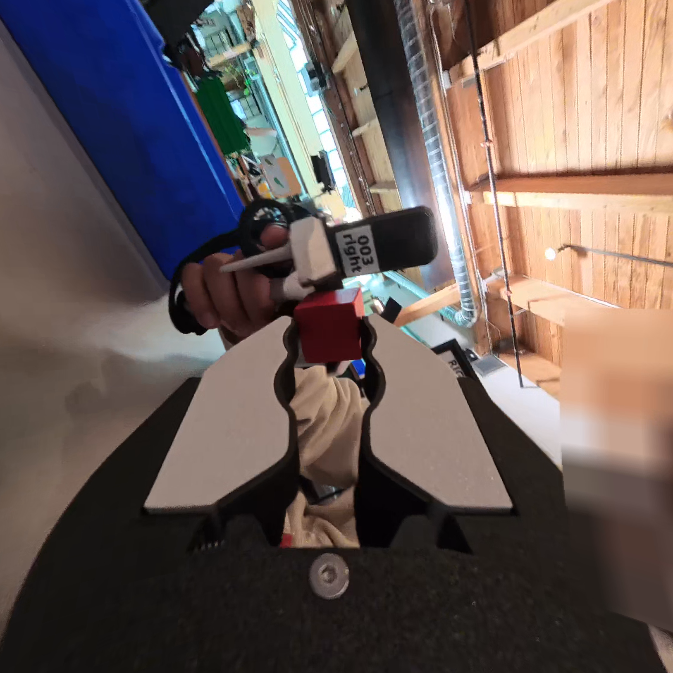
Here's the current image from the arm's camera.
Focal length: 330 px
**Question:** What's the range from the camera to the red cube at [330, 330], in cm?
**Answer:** Maybe 13.6 centimetres.

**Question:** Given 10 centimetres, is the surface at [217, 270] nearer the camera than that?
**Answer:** no

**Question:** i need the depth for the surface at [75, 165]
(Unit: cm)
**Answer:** It's about 29.6 centimetres away.

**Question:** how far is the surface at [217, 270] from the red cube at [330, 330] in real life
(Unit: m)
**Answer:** Looks like 0.121 metres.

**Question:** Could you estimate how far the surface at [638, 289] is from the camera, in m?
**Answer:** 2.972 metres.

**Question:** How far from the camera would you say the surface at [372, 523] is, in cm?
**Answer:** Close to 41.3 centimetres.

